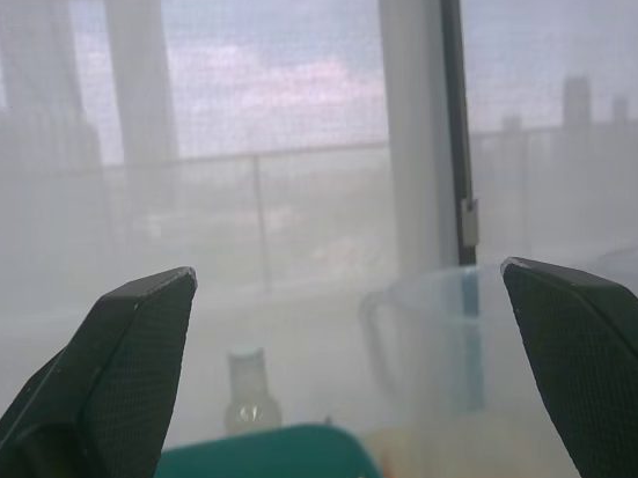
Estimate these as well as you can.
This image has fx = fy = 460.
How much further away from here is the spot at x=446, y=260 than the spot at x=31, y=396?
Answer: roughly 603 millimeters
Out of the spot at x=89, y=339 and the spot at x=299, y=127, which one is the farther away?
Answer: the spot at x=299, y=127
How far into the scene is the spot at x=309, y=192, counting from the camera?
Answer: roughly 627 millimeters
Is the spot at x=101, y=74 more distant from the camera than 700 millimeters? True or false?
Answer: false
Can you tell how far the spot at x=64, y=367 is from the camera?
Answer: roughly 64 millimeters
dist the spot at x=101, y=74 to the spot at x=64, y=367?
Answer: roughly 585 millimeters
